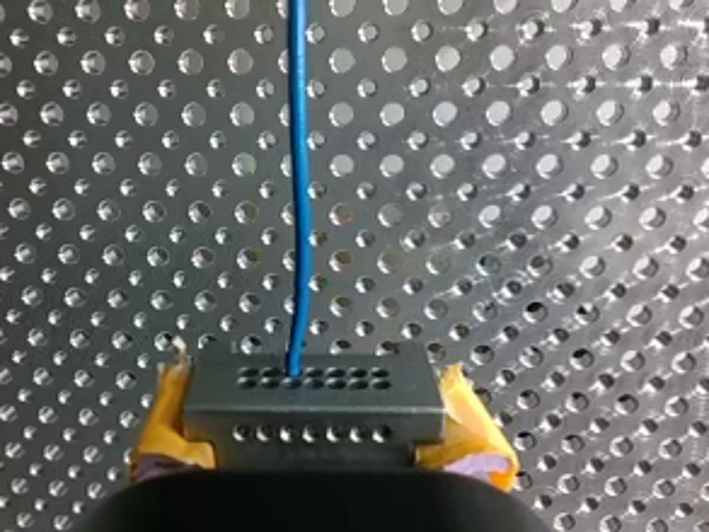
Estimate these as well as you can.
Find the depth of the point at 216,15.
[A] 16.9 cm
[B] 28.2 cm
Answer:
B
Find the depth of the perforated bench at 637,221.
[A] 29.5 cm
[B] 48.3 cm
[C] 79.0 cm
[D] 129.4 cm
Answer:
A
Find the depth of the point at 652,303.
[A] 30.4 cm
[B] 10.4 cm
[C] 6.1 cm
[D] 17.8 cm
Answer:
A
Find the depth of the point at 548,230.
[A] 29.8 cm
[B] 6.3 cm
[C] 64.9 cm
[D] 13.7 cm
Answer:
A
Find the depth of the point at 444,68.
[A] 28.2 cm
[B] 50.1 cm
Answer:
A
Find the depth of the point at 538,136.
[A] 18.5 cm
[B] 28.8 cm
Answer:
B
